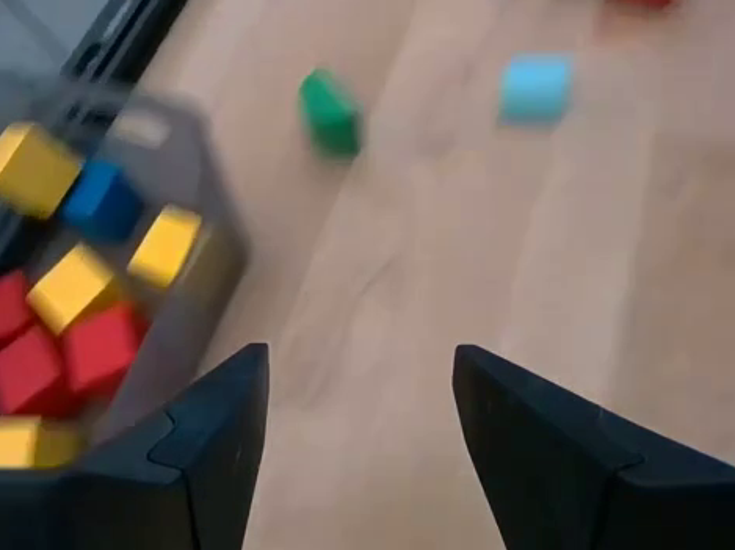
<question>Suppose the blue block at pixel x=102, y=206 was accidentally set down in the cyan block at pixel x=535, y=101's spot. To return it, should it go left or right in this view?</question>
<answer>left</answer>
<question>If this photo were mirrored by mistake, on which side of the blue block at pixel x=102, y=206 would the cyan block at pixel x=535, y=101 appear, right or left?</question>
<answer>left</answer>
